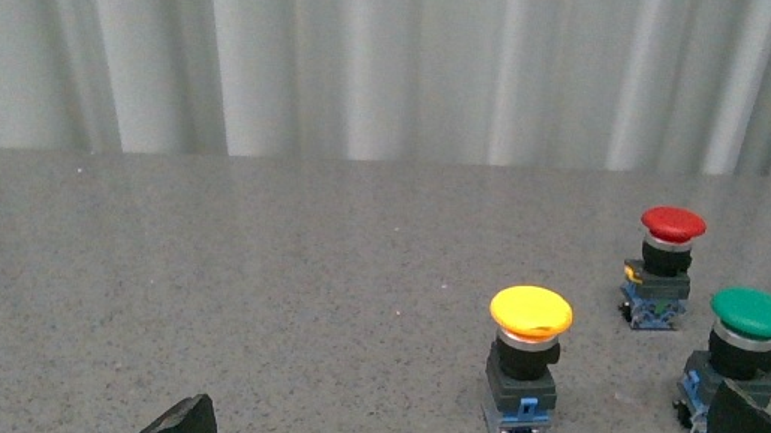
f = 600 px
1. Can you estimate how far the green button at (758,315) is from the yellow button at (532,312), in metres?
Approximately 0.11 metres.
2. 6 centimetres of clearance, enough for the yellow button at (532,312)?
yep
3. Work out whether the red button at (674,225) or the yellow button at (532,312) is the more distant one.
The red button is farther.
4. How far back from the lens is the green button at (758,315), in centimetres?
Roughly 28 centimetres from the viewpoint.
